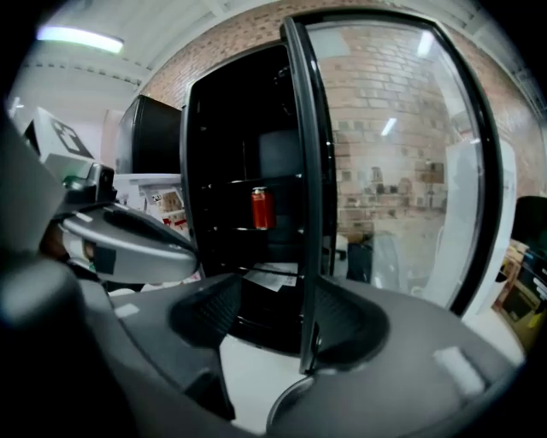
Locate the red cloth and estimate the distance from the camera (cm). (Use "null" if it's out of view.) null
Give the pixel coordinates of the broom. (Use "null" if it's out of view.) null
How far back from the lens is the point at (x=295, y=130)? 49.0 centimetres
